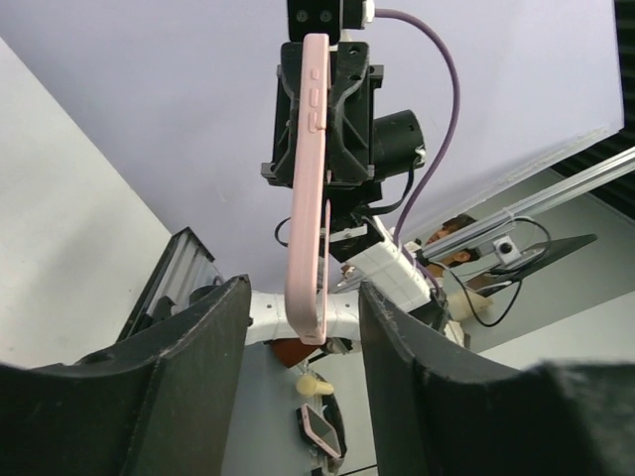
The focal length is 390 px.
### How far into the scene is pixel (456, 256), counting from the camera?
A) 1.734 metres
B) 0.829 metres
B

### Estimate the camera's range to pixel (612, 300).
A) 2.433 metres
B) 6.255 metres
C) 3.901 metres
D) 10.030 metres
A

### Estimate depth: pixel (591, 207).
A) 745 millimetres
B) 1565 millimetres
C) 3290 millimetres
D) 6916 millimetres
C

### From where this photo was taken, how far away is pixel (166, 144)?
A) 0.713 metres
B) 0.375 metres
A

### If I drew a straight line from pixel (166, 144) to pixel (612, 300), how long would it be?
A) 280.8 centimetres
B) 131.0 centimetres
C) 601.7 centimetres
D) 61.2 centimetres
A

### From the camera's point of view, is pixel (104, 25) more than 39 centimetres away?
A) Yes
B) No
A

